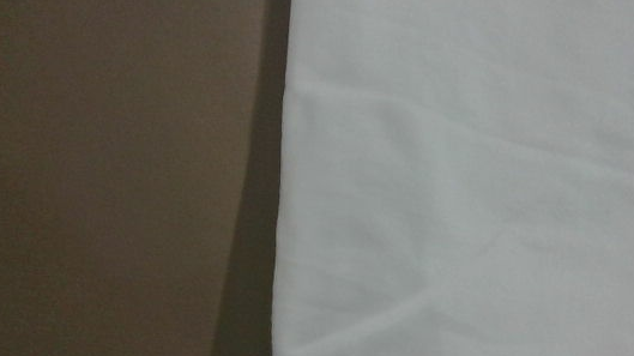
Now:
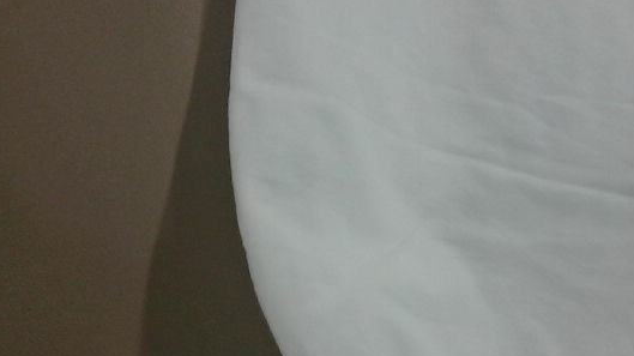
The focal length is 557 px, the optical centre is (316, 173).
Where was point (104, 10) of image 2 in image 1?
[152, 6]
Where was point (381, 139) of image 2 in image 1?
[459, 137]
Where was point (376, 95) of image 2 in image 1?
[452, 87]
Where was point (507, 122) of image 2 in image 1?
[598, 113]
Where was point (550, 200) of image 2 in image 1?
out of view
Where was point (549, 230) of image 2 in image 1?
out of view
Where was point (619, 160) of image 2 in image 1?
out of view
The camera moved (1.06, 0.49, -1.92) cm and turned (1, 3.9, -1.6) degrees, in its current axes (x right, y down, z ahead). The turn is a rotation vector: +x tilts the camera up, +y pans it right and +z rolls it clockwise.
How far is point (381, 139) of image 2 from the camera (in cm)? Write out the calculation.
In image 1: (459, 137)
Lens distortion: small
Corrected for the turn = (459, 137) rotated by (-1, -3.9, 1.6) degrees = (420, 151)
Shift in x = 420 - 381 = 39 px
Pixels from centre = 420 - 316 = 104 px
Depth = (focal length · move right - pixels from centre · move ahead) / shift = (557 · 1.06 - 104 · (-1.92)) / 39 = (590.42 - (-199.68)) / 39 = 790.1 / 39 = 20.3 cm
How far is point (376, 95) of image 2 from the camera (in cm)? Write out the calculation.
In image 1: (452, 87)
Lens distortion: small
Corrected for the turn = (452, 87) rotated by (-1, -3.9, 1.6) degrees = (414, 101)
Shift in x = 414 - 376 = 38 px
Pixels from centre = 414 - 316 = 98 px
Depth = (focal length · move right - pixels from centre · move ahead) / shift = (557 · 1.06 - 98 · (-1.92)) / 38 = (590.42 - (-188.16)) / 38 = 778.58 / 38 = 20.5 cm
